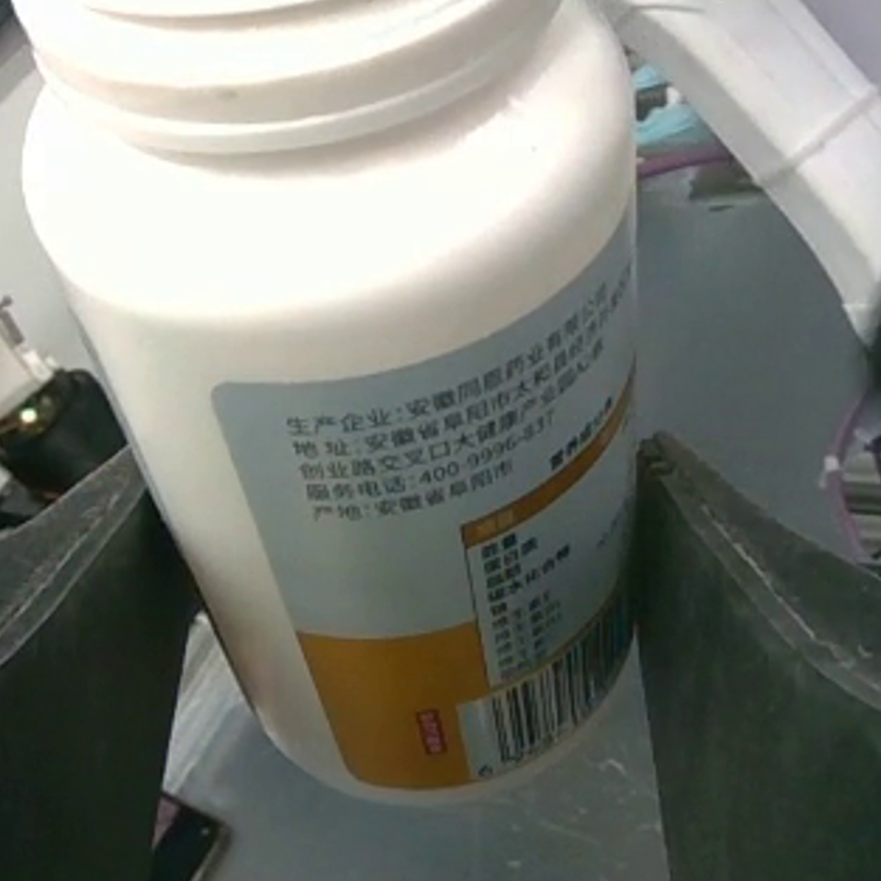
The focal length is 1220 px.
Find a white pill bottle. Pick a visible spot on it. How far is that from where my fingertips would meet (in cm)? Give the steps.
Where the fingertips would meet: pixel (414, 450), depth ≈ 14.9 cm
White pill bottle: pixel (333, 153), depth ≈ 8.2 cm
Forward = object depth − fingertip depth = 8.2 − 14.9 = -6.7 cm
Right of the fingertips ≈ -0.5 cm
Down from the fingertips ≈ -2.8 cm
Distance = √(forward² + right² + down²) = √((-6.7)² + (-0.5)² + (-2.8)²) = 7.3 cm
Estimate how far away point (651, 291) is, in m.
0.858
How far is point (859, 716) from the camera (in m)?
0.068
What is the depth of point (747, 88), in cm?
48.0
